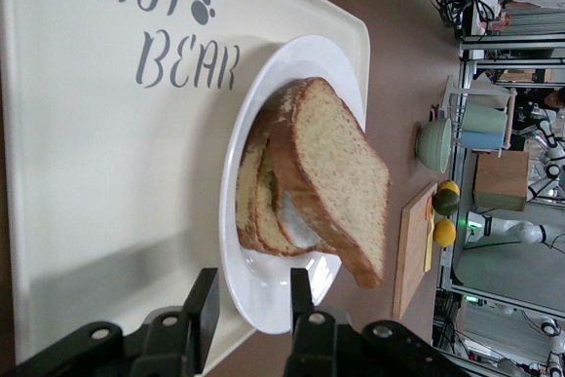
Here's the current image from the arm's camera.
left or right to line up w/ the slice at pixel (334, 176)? right
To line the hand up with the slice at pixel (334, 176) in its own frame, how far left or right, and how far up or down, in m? right 0.049; up 0.034
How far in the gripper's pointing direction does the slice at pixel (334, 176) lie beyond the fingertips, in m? 0.096
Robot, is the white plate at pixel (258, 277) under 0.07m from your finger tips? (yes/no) No.
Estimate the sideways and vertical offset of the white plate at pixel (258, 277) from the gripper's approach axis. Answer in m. left 0.003; down 0.032
